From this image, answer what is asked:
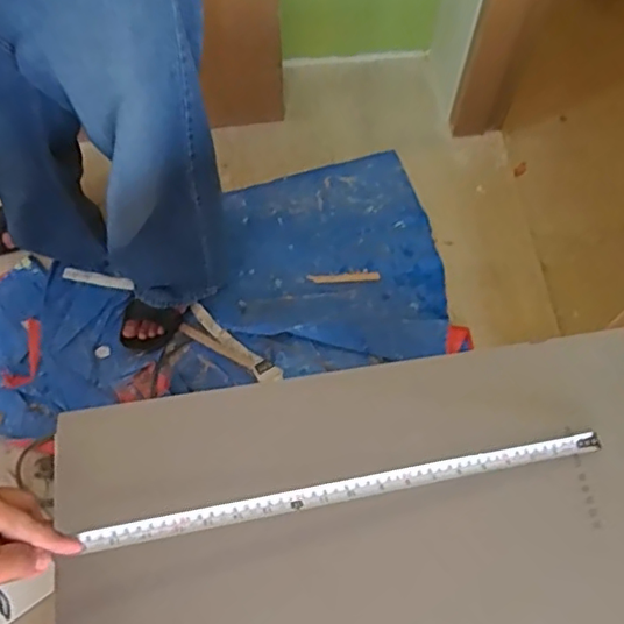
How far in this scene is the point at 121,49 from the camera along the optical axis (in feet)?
2.34

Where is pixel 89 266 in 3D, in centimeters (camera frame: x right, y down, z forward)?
(-48.1, -9.9, 144.1)

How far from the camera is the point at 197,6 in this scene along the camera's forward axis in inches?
30.99

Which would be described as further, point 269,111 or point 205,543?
point 269,111

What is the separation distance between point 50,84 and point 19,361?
698 millimetres

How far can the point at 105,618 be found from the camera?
0.59 metres

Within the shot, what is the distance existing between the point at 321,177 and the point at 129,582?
1124mm

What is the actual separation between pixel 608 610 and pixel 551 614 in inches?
1.98

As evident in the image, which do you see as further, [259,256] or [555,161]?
[555,161]

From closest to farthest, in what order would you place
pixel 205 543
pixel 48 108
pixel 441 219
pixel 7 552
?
pixel 7 552 → pixel 205 543 → pixel 48 108 → pixel 441 219

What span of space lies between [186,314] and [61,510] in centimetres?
79.2

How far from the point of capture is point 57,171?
105.9 cm

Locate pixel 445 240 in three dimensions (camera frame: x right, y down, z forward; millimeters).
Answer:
(304, -163, 1522)

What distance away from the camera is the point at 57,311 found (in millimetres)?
1397

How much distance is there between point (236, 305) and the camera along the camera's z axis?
1406 millimetres

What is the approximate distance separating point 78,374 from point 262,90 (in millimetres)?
744

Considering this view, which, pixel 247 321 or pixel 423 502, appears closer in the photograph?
pixel 423 502

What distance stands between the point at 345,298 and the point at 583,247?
62.7 centimetres

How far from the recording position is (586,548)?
2.074 ft

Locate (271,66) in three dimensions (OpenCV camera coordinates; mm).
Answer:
(-88, -538, 1468)

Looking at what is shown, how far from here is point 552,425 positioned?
0.66 m

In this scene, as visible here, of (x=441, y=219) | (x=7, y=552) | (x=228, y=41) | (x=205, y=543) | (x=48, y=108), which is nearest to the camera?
(x=7, y=552)

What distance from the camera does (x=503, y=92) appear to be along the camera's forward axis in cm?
147.1
